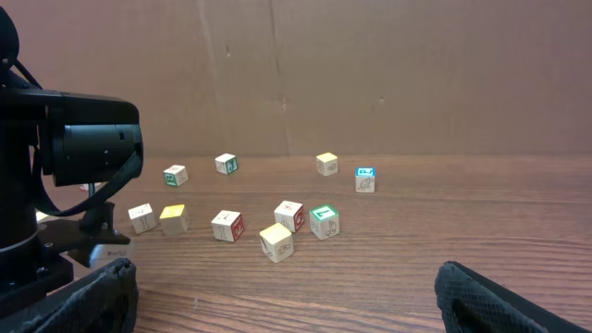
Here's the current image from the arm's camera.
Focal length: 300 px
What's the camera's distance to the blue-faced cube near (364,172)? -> About 48.0 centimeters.
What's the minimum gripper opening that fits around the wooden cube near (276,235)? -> roughly 3.8 centimeters
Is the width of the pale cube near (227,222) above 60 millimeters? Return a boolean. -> false
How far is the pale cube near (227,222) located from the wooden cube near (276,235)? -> Best guess: 7.7 centimeters.
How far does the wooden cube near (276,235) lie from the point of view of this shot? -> About 36.3 centimeters.
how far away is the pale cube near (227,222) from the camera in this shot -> I'd say 40.0 centimeters.
